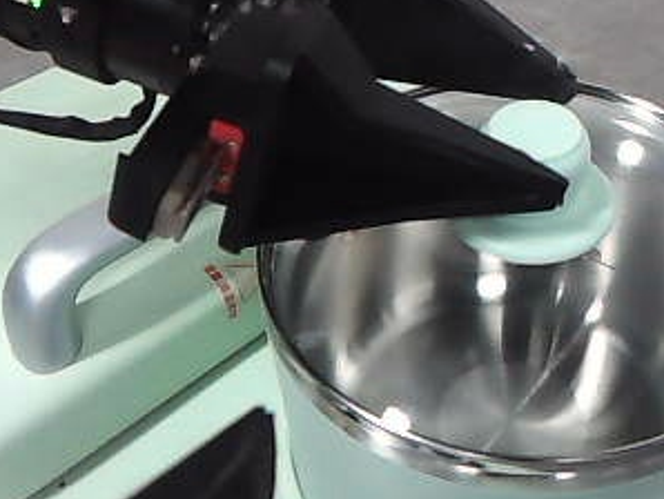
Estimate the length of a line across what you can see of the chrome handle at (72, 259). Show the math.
Physical span: about 5.6 cm
Edge pixels: (18, 358), (104, 202)
Span in pixels = sqrt((104 - 18)^2 + (358 - 202)^2) = 178 px
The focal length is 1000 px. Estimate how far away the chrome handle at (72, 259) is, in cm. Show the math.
Depth = focal length * physical span / span in pixels = 1000 * 5.6 / 178 = 31.5 cm
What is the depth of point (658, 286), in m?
0.327
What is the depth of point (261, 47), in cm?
22.3
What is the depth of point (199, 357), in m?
0.360
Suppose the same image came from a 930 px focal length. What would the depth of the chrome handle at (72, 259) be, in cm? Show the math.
Depth = focal length * physical span / span in pixels = 930 * 5.6 / 178 = 29.3 cm
